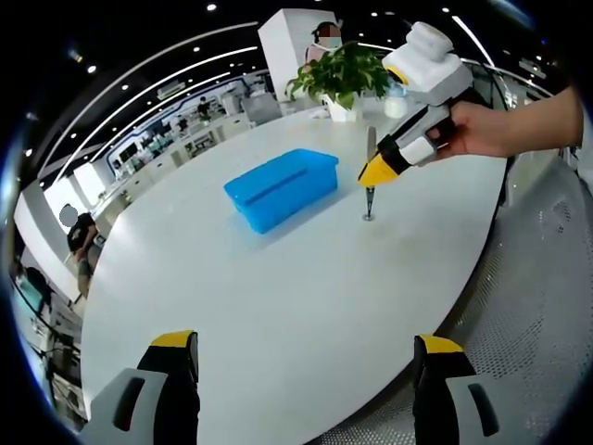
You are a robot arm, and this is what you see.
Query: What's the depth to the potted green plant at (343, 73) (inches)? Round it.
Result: The potted green plant at (343, 73) sits about 18 in away.
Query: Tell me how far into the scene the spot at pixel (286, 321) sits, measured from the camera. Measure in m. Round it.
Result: It's about 0.18 m away.
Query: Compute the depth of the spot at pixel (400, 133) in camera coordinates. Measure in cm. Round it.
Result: About 18 cm from the camera.
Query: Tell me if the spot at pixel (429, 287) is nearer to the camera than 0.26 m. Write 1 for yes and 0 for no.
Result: 1
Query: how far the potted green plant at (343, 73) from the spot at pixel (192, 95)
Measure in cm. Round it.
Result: Around 488 cm.
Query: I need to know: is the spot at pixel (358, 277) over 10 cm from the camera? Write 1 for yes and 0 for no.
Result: 1
